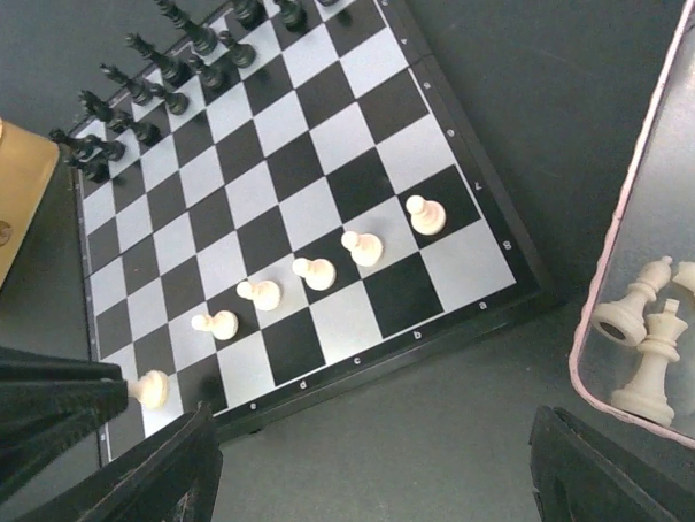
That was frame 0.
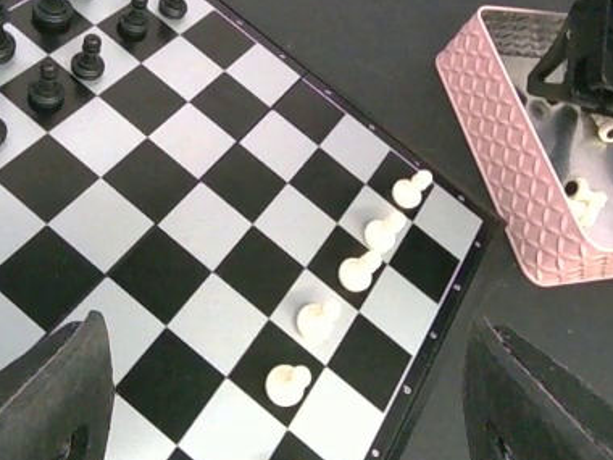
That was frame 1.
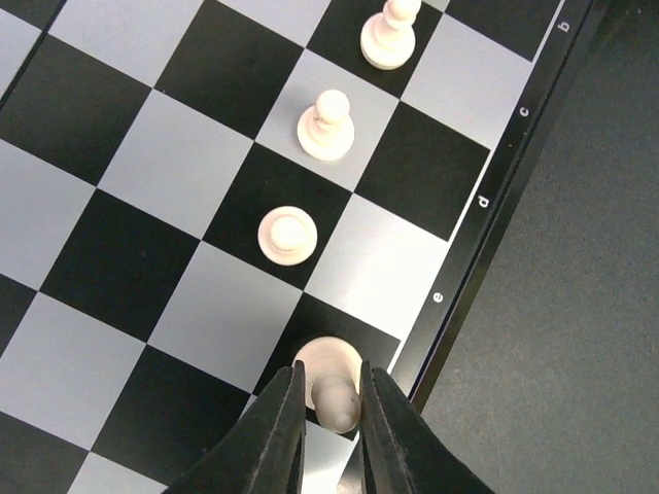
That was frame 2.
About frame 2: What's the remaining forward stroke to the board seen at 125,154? 1.5 inches
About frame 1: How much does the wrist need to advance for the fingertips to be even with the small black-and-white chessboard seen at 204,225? 6.6 inches
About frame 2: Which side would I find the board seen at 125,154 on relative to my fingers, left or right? Left
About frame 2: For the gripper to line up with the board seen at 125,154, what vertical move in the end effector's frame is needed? 1.9 inches up
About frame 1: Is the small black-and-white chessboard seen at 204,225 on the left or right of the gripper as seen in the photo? Left
